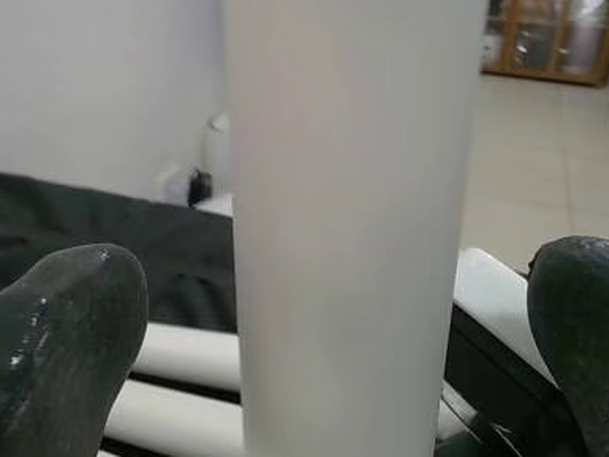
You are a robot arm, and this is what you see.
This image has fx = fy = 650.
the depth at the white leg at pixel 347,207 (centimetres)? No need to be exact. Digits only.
8
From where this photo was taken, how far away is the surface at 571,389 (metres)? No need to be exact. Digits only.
0.09
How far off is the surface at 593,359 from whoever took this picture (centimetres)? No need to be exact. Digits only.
9
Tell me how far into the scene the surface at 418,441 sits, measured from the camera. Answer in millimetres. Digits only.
97
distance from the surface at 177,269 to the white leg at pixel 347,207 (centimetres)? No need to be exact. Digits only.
42
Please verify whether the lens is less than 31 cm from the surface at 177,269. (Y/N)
N.
